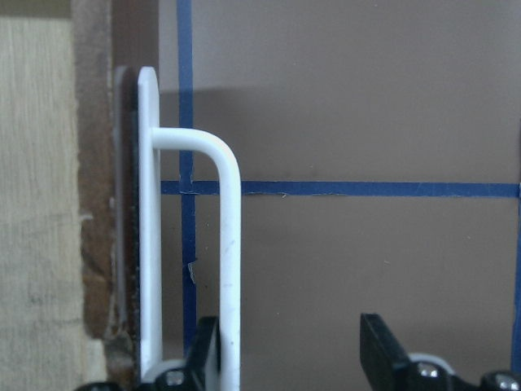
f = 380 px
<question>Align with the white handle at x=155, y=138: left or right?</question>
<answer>left</answer>
